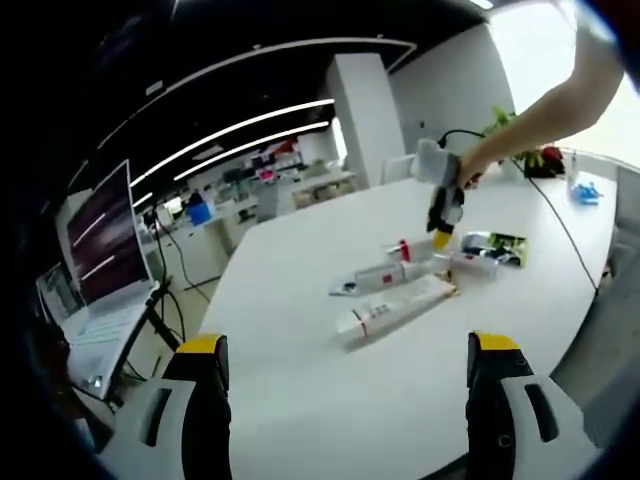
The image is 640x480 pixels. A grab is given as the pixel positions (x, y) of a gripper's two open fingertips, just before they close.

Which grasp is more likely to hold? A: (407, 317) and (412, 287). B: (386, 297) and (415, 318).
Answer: B

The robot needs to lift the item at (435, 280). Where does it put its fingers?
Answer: [[386, 292], [430, 317]]

